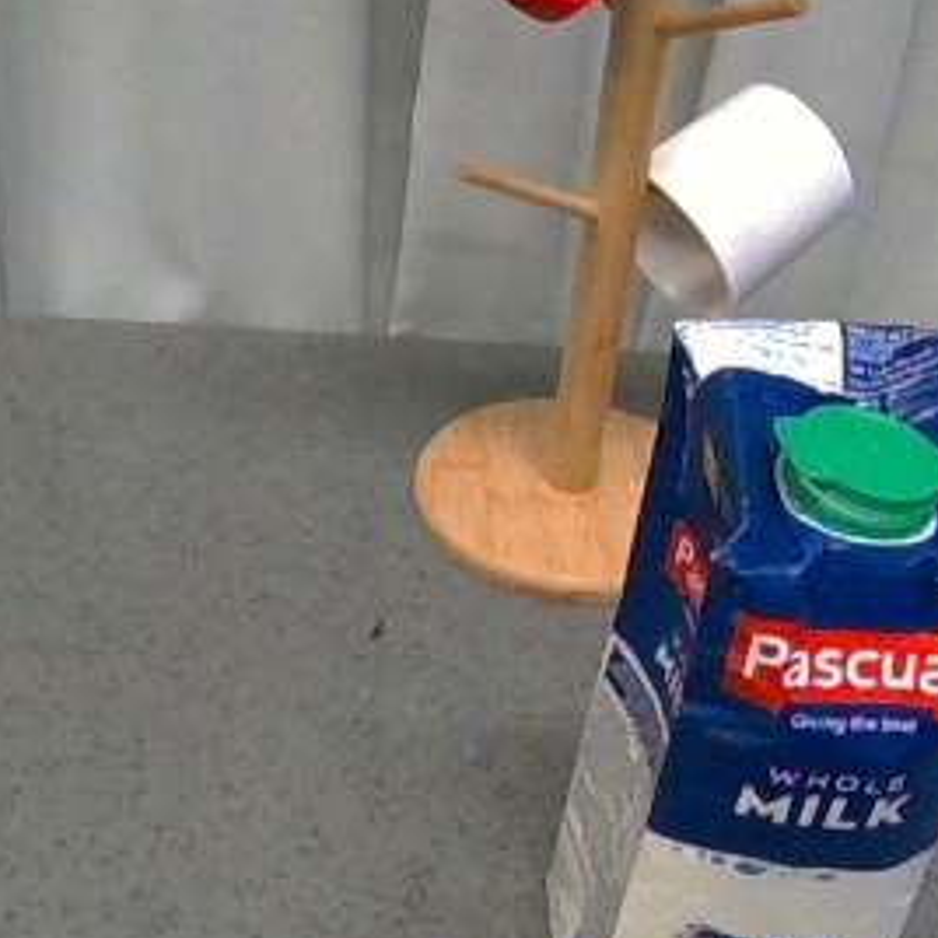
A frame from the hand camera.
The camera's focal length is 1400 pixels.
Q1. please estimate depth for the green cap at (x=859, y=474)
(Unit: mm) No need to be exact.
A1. Approximately 272 millimeters.

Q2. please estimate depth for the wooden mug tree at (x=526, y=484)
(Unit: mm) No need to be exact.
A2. Approximately 585 millimeters.

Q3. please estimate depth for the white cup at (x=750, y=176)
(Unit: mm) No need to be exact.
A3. Approximately 508 millimeters.

